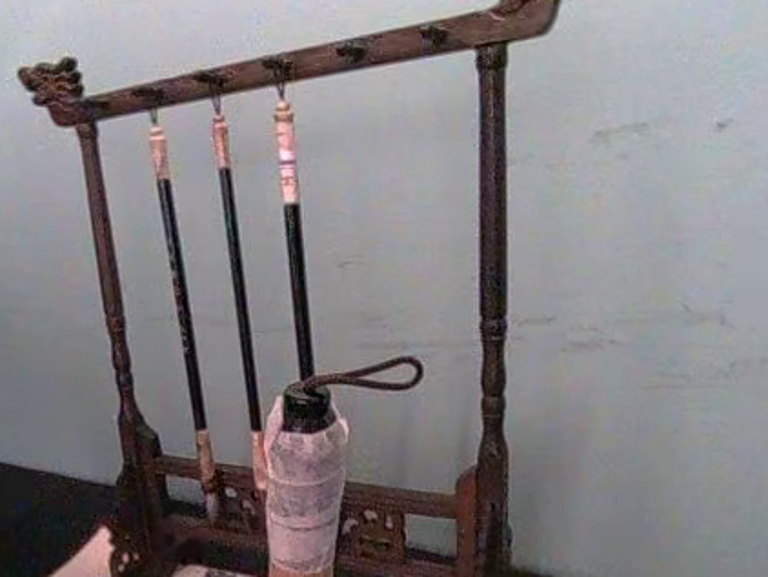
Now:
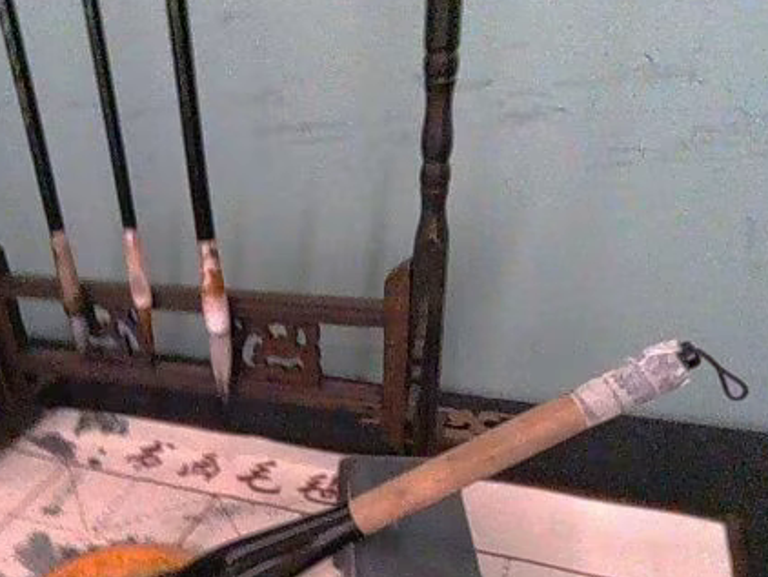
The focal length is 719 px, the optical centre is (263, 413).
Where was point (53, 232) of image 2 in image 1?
[198, 425]
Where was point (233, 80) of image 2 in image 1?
[347, 309]
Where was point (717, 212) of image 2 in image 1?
[763, 430]
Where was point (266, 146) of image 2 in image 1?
[372, 359]
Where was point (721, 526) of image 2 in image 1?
out of view
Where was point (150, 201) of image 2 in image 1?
[272, 402]
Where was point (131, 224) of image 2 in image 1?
[258, 427]
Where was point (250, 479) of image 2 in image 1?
out of view
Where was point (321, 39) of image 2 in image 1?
[416, 282]
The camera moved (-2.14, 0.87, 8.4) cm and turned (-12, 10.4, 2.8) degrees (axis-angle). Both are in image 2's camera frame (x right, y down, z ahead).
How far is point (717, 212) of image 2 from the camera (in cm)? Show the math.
In image 1: (763, 430)
Lens distortion: small
Corrected for the turn = (763, 430) rotated by (12, -10.4, -2.8) degrees = (593, 264)
Disparity in x = 593 − 717 = -124 px
Pixels from centre = 593 − 263 = 330 px
Depth = (focal length × move right − pixels from centre × move ahead) ÷ disparity = (719 × (-2.14) − 330 × 8.4) ÷ (-124) = (-1538.66 − 2772) ÷ (-124) = -4310.66 ÷ (-124) = 34.8 cm
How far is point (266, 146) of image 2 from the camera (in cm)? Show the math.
In image 1: (372, 359)
Lens distortion: small
Corrected for the turn = (372, 359) rotated by (12, -10.4, -2.8) degrees = (235, 202)
Disparity in y = 202 − 146 = 56 px
Pixels from centre = 202 − 413 = -211 px
Depth = (focal length × move down − pixels from centre × move ahead) ÷ disparity = (719 × 0.87 − (-211) × 8.4) ÷ 56 = (625.53 − (-1772.4)) ÷ 56 = 2397.93 ÷ 56 = 42.8 cm
